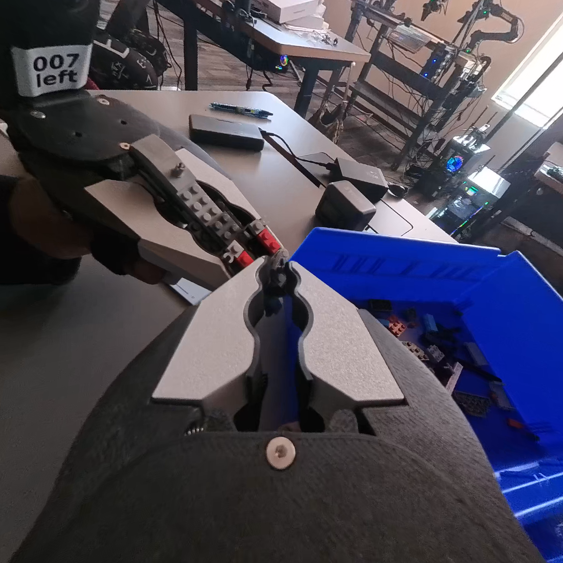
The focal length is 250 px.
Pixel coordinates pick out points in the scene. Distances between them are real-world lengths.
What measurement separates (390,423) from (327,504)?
2.5 centimetres

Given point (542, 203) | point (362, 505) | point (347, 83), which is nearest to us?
point (362, 505)

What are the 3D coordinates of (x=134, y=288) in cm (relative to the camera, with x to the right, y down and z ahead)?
(-15.1, 0.8, 25.1)

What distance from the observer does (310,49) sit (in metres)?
1.04

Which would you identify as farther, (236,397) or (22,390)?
(22,390)

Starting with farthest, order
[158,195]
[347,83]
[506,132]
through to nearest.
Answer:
[506,132], [347,83], [158,195]

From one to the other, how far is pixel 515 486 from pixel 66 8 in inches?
14.43

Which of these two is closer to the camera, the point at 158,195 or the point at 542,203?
the point at 158,195

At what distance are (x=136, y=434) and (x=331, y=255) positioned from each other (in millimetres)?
223

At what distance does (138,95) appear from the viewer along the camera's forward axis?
18.40 inches

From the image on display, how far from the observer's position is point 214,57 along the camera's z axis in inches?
123.50

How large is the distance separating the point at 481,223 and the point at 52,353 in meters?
2.41

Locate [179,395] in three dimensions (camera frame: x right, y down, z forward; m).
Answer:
(-0.027, 0.030, 0.064)

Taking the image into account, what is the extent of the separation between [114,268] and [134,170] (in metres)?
0.06

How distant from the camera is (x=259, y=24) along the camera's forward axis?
1.03m

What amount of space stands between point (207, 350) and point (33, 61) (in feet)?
0.56

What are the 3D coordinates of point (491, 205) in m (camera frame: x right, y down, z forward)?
(1.456, -0.528, 1.720)

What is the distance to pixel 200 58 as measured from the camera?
2961mm

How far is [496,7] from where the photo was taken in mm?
1927

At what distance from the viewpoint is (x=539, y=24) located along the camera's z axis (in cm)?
228.3

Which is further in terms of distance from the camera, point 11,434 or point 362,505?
point 11,434

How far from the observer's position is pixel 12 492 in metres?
0.15

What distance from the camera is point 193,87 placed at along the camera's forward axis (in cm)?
185.0
